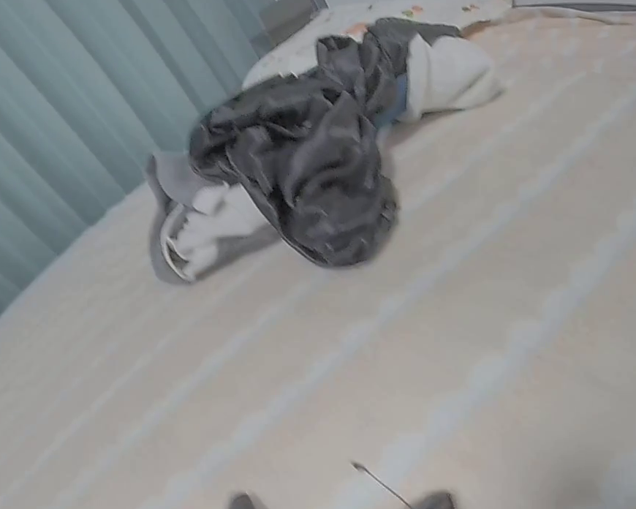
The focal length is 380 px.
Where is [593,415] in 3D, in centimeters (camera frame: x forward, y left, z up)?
(13.4, -12.0, -5.9)

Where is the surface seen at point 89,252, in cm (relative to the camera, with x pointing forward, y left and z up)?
(81.2, 52.8, 3.0)

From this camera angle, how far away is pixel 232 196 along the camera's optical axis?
1.187 ft

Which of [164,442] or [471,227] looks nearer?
[164,442]

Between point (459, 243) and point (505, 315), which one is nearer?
point (505, 315)

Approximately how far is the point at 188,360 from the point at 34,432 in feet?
0.77

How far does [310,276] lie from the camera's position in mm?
303

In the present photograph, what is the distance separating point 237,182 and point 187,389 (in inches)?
7.63

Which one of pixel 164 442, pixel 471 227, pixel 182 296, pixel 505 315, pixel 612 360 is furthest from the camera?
pixel 182 296

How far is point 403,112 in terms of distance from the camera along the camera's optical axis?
0.44 metres

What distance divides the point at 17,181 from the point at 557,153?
154.9 cm

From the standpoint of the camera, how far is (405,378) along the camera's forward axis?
0.19 metres

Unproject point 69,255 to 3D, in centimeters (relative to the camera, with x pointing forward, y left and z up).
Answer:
(94.4, 68.0, 3.3)

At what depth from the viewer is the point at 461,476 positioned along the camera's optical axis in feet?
0.45

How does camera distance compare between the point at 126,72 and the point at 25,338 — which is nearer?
the point at 25,338

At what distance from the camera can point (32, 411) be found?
0.36 m

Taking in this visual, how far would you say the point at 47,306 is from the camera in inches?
26.68

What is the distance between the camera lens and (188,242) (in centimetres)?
38.1

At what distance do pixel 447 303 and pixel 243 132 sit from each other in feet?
0.75

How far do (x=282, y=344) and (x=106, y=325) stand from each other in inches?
11.87

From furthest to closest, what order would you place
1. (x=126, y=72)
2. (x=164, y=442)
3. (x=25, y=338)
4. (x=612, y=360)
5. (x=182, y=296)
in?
1. (x=126, y=72)
2. (x=25, y=338)
3. (x=182, y=296)
4. (x=164, y=442)
5. (x=612, y=360)

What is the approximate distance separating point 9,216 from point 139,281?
1146 millimetres

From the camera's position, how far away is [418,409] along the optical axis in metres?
0.17
